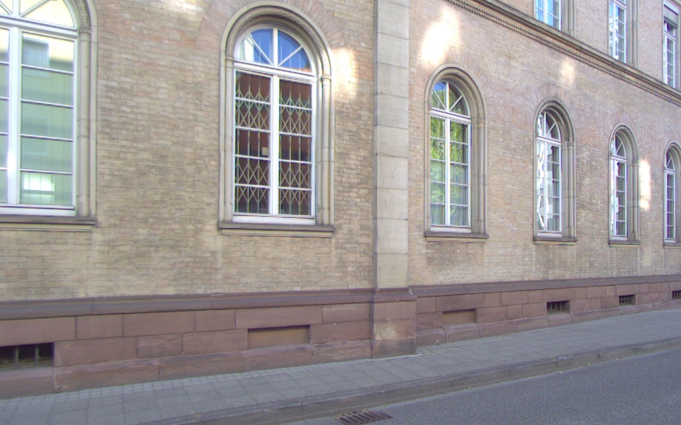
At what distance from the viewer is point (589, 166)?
35.2 feet

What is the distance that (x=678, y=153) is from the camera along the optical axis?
13.5m

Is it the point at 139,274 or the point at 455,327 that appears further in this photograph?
the point at 455,327

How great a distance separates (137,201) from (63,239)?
0.84 metres

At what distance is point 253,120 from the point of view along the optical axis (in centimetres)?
679

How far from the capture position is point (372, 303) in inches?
264

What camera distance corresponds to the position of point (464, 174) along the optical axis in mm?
8770

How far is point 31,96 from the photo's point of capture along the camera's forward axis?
6087mm

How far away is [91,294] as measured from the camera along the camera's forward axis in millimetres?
5496

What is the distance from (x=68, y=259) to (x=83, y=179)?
860 mm

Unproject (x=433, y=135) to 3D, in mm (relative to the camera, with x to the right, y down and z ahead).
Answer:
(1661, -1302, 8427)

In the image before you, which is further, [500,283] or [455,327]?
[500,283]

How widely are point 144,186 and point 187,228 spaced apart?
2.15ft

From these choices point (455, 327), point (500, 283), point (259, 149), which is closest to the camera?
point (259, 149)

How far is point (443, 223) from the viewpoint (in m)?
8.32

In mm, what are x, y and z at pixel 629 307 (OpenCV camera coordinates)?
(7243, 2281, 11267)

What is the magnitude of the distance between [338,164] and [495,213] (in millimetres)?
3643

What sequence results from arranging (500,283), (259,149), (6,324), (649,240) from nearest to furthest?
(6,324) < (259,149) < (500,283) < (649,240)

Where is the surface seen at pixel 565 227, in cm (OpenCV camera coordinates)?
(497, 30, 1020)

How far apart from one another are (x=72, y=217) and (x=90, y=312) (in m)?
1.01

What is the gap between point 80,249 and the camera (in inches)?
215

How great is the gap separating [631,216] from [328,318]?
945 centimetres

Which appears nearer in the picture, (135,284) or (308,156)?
(135,284)
